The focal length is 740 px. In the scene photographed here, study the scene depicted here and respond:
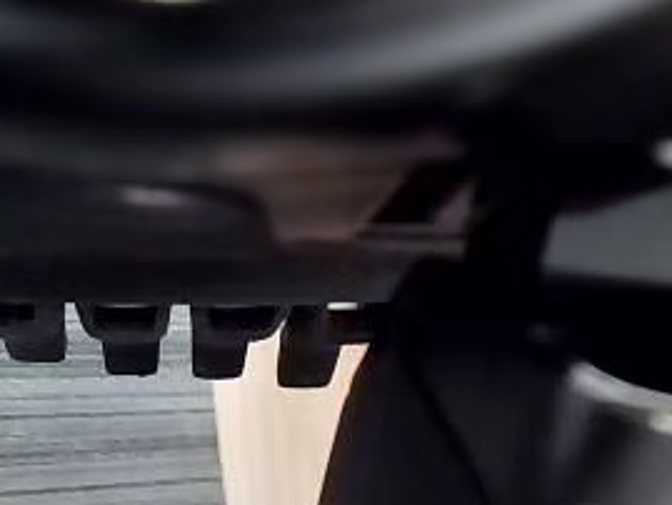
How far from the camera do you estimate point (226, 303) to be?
91 mm

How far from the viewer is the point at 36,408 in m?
0.57

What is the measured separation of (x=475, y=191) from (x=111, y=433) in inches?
23.63

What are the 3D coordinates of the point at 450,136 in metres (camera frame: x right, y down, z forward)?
(0.007, -0.007, 0.052)

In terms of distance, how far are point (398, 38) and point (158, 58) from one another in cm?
1.4

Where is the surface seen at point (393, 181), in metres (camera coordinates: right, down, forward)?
(0.004, -0.005, 0.056)

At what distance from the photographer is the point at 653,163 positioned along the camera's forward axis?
0.06 m

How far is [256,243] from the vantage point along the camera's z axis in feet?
0.20

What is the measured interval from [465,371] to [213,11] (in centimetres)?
2.9

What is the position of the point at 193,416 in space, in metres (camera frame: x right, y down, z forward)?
(-0.127, 0.145, 0.651)

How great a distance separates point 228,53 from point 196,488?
63.2 centimetres

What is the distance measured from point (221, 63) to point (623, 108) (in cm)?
2.5

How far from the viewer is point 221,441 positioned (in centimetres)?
65.7

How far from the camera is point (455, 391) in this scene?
5.6 cm

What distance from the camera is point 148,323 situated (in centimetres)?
11.4

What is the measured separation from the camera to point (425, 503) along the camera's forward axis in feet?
0.18

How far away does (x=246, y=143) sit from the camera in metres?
0.05

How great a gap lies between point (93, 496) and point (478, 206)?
59.4cm
